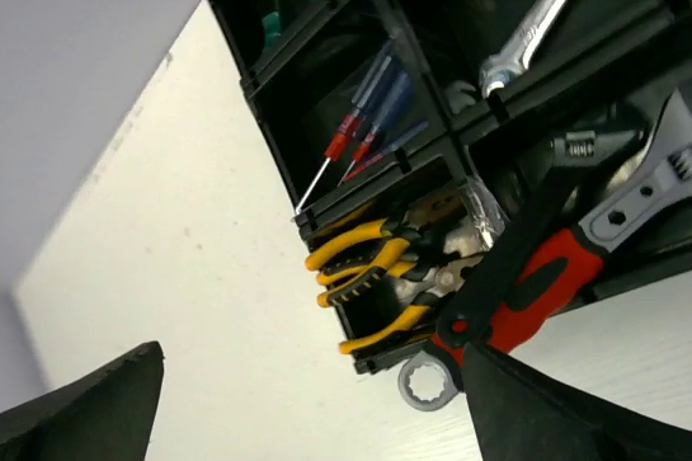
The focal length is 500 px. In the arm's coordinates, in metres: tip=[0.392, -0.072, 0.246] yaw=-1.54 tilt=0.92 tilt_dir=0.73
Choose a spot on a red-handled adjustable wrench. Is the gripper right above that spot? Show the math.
Red-handled adjustable wrench: at (676, 170)
Spot straight below the gripper: (503, 275)
Error right in the image ≈ 0.068 m
Error up in the image ≈ 0.056 m
Image right, in the arm's axes = (cos(yaw), sin(yaw)) = (cos(-1.54), sin(-1.54)) = (0.031, -1.000)
Image up, in the arm's axes = (-sin(yaw), cos(yaw)) = (1.000, 0.031)
Move = error right * image right + error up * image up = 0.068 * (0.031, -1.000) + 0.056 * (1.000, 0.031) = (0.058, -0.066) m
New position = tip + move = (0.392, -0.072) + (0.058, -0.066) = (0.450, -0.138) m
Distance to move = sqrt(0.058^2 + (-0.066)^2) = 0.088 m
Lined up (within 0.02 m)? 0.088 >= 0.02, so no
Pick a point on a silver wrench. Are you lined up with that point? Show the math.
Silver wrench: at (504, 66)
Spot straight below the gripper: (503, 275)
Error right in the image ≈ -0.039 m
Error up in the image ≈ 0.127 m
Image right, in the arm's axes = (cos(yaw), sin(yaw)) = (cos(-1.54), sin(-1.54)) = (0.031, -1.000)
Image up, in the arm's axes = (-sin(yaw), cos(yaw)) = (1.000, 0.031)
Move = error right * image right + error up * image up = -0.039 * (0.031, -1.000) + 0.127 * (1.000, 0.031) = (0.126, 0.043) m
New position = tip + move = (0.392, -0.072) + (0.126, 0.043) = (0.518, -0.029) m
Distance to move = sqrt(0.126^2 + 0.043^2) = 0.133 m
Lined up (within 0.02 m)? 0.133 >= 0.02, so no
